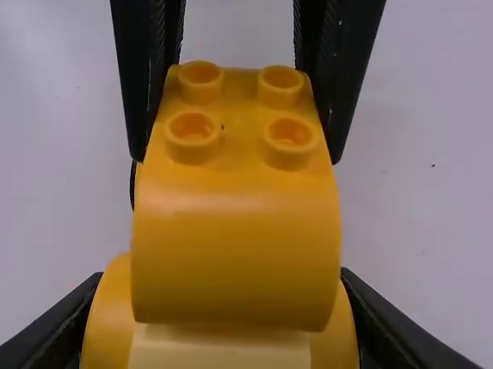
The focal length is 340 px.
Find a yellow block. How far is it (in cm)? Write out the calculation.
Pixel: (236, 242)
Opposite edges: (136, 190), (337, 200)
Size in pixels = √((337 - 136)² + (200 - 190)²) = 201 px
Actual size ≈ 3.5 cm
Distance = focal length × actual size / size in pixels = 340 × 3.5 / 201 = 5.9 cm
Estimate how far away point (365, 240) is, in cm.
11.7
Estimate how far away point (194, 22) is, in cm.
21.4
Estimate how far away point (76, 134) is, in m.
0.148
